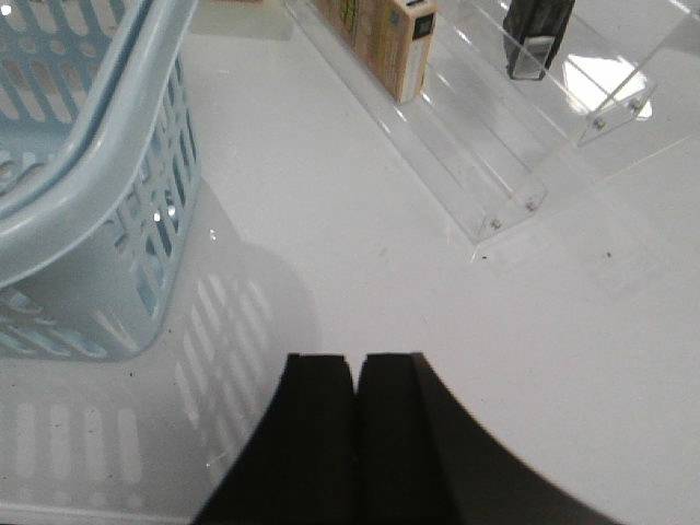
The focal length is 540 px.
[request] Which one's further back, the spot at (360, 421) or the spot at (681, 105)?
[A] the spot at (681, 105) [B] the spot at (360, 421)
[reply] [A]
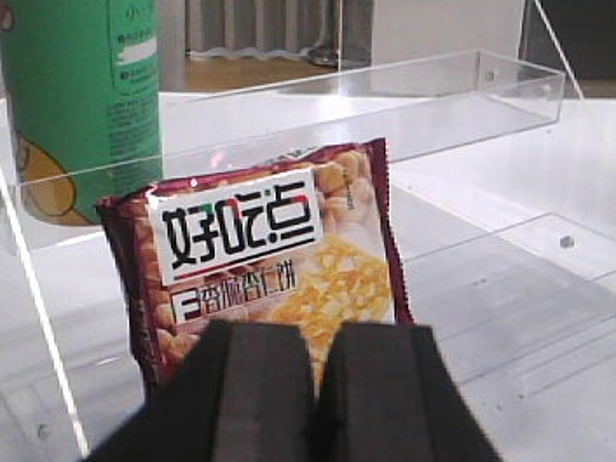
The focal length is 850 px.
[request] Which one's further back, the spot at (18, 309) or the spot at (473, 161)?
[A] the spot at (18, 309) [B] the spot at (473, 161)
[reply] [B]
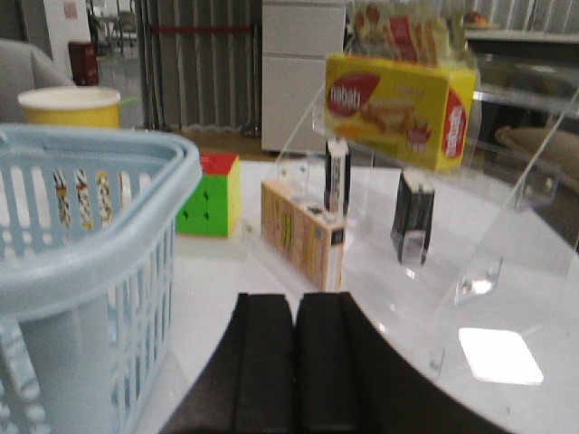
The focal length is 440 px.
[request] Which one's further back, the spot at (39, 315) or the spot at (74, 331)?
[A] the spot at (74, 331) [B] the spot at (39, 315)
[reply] [A]
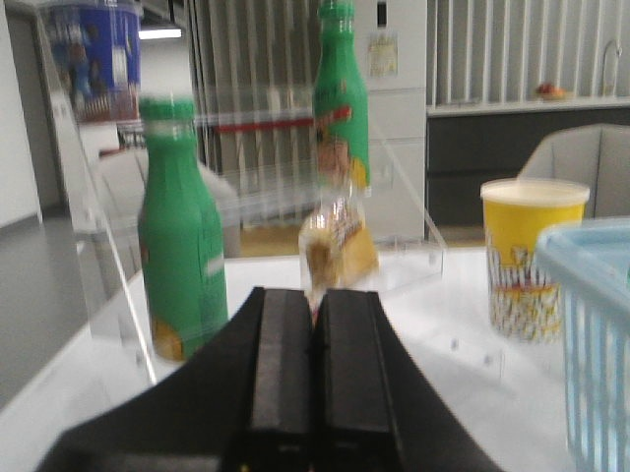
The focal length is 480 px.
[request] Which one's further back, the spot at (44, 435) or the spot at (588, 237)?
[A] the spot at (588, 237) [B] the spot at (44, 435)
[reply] [B]
